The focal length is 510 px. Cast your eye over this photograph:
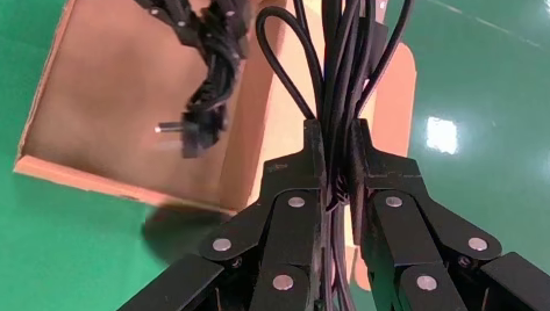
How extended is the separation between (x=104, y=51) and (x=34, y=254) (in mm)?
177

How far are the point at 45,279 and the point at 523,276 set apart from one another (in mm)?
393

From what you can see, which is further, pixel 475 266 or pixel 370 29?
pixel 370 29

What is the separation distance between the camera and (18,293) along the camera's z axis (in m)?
0.396

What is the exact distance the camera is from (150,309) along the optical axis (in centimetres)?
8.7

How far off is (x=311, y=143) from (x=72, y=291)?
0.339 m

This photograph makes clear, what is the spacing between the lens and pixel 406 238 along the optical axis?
10.0 cm

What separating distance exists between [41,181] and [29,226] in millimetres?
36

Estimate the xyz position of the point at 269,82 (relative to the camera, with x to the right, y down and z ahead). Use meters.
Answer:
(-0.005, -0.069, 0.476)

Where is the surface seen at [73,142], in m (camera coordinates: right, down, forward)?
(-0.164, -0.011, 0.427)

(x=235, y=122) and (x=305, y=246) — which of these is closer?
(x=305, y=246)

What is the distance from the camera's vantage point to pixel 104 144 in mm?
439

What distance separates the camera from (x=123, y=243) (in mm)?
438

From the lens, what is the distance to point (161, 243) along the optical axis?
0.453 m

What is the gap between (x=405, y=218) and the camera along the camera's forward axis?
0.350ft

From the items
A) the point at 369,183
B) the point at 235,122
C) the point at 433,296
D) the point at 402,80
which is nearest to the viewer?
the point at 433,296

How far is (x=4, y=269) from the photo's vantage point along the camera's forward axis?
39.4 centimetres

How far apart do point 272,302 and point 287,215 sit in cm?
2.8

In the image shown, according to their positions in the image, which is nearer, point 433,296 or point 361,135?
point 433,296

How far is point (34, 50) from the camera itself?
1.392 feet

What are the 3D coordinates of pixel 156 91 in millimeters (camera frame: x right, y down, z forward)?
(-107, -59, 467)

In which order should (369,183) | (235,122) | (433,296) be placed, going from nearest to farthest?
(433,296) → (369,183) → (235,122)

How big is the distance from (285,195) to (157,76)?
14.83 inches
